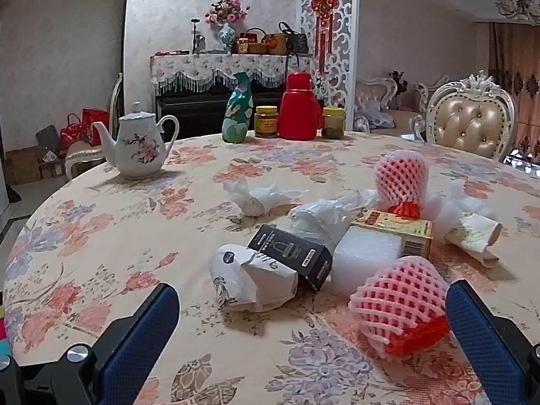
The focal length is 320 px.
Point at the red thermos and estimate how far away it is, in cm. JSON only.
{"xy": [298, 109], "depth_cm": 106.7}
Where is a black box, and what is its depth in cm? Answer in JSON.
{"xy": [291, 256], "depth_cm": 31.5}
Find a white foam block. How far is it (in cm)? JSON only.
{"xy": [366, 256], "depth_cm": 30.1}
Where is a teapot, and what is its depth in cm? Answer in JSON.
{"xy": [138, 150], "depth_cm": 60.9}
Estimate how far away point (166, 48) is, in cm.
243.8
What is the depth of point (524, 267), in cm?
36.3
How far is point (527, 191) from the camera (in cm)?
69.6
